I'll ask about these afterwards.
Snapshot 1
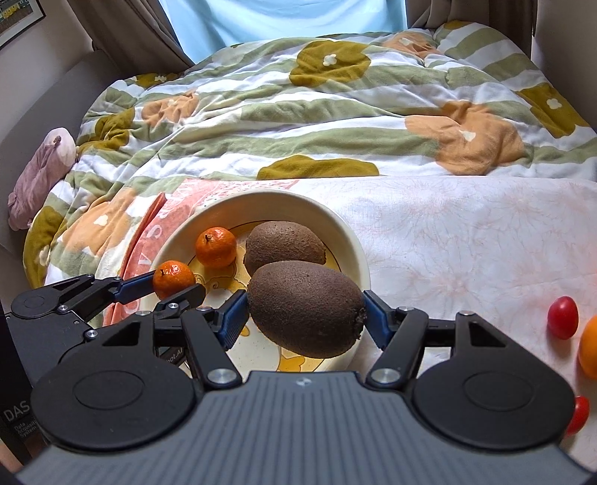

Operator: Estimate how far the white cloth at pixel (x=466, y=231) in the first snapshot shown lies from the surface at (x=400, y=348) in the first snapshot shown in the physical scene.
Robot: 19.6 cm.
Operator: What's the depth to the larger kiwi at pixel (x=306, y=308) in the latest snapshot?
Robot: 11.5 cm.
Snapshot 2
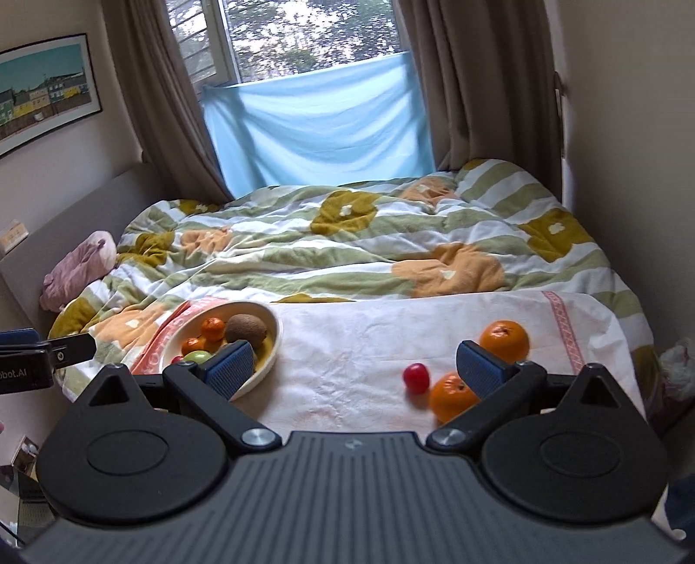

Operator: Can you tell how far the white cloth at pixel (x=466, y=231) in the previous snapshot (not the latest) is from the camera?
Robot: 22.0 cm.
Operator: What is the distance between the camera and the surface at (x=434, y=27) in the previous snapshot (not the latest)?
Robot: 81.2 cm.
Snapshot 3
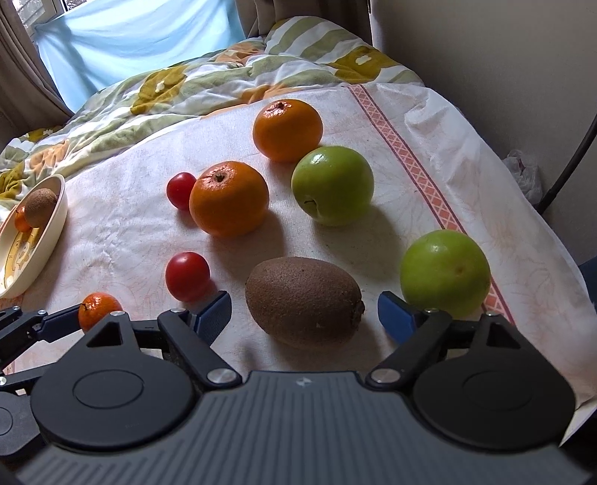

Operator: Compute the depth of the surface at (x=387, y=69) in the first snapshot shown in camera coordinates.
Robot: 62.2 cm.
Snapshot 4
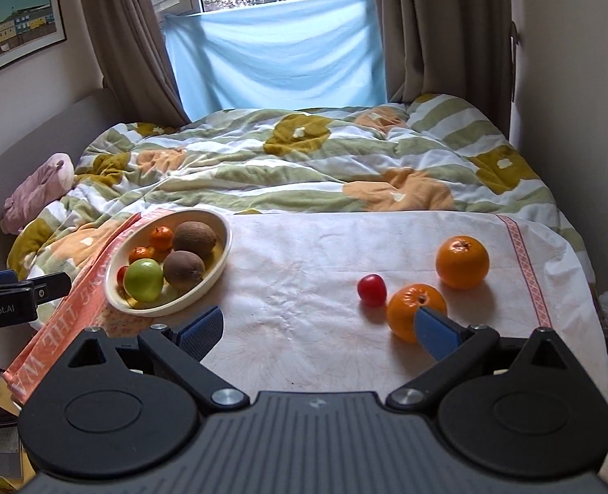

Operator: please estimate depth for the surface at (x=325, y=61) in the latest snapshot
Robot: 133.4 cm.
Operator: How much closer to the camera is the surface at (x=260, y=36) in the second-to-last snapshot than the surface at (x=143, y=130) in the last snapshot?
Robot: 31.9 cm.
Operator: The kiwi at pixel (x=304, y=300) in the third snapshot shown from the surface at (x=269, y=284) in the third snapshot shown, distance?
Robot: 1.9 cm.
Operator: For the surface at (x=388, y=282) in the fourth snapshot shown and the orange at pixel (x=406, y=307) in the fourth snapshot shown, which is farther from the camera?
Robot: The surface at (x=388, y=282) in the fourth snapshot shown.
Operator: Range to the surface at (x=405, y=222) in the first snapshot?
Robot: 24.1 cm.
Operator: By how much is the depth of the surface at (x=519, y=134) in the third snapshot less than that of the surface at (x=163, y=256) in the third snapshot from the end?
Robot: 59.3 cm.
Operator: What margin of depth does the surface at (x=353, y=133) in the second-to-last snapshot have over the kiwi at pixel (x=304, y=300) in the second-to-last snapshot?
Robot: 14.5 cm.
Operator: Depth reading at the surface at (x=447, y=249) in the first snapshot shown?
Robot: 21.7 cm.
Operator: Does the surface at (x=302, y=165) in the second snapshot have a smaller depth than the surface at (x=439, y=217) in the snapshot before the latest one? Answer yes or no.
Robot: No.
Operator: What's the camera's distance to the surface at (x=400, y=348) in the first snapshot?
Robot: 7.0 cm.
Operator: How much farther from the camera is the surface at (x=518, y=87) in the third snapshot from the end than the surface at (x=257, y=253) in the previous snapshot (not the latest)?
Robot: 87.8 cm.
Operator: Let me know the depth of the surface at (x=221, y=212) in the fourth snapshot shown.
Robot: 84.6 cm.
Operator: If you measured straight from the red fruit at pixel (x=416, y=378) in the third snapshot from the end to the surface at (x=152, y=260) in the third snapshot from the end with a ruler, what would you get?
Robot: 115.3 cm.
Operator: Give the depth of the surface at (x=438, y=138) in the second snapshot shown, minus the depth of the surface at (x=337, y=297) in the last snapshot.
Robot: 94.5 cm.
